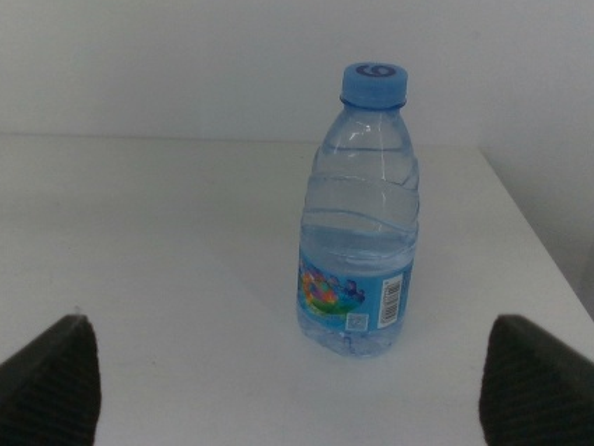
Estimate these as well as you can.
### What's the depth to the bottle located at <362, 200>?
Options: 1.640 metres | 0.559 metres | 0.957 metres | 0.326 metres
0.326 metres

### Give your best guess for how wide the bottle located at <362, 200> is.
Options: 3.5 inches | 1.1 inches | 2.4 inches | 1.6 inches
2.4 inches

